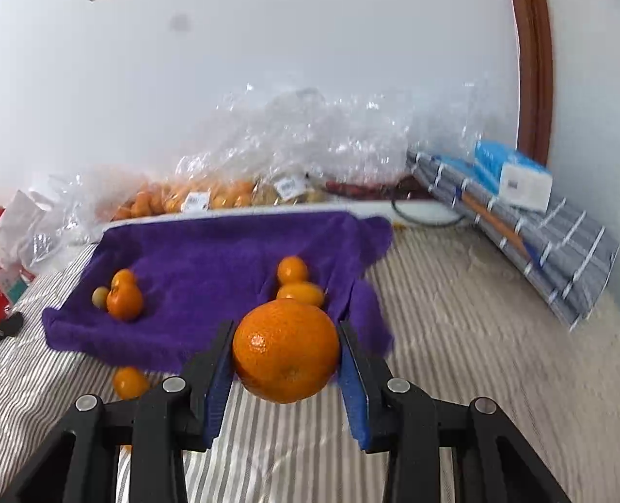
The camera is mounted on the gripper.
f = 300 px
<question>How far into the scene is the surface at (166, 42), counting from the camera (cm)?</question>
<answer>38.9 cm from the camera.</answer>
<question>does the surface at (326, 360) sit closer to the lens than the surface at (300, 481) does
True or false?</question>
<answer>true</answer>
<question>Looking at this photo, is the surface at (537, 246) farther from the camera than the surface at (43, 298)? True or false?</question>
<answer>false</answer>
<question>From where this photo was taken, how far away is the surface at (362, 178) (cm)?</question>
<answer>I'd say 40.3 cm.</answer>
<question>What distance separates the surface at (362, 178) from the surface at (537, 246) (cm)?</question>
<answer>About 24.7 cm, straight-line.</answer>
